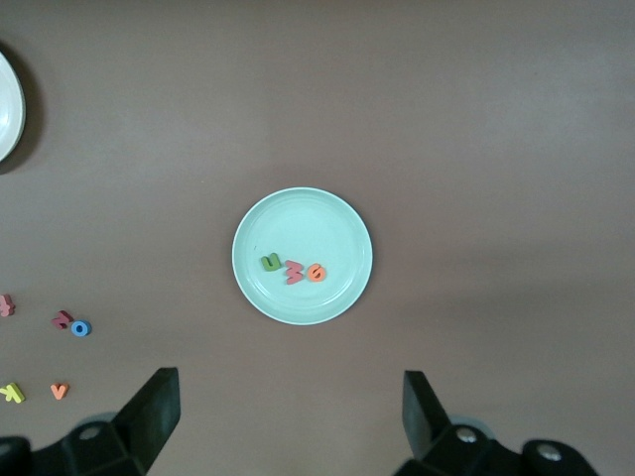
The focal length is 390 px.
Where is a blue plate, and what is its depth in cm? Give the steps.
Pixel: (305, 225)
Endpoints: (232, 256), (371, 256)
Span in pixels = 371 - 232 = 139 px
Actual span ≈ 19.8 cm
Distance from the camera = focal length * actual span / span in pixels = 390 * 19.8 / 139 = 55.6 cm
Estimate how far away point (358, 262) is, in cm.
55.6
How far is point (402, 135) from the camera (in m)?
0.539
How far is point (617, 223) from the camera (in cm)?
55.1
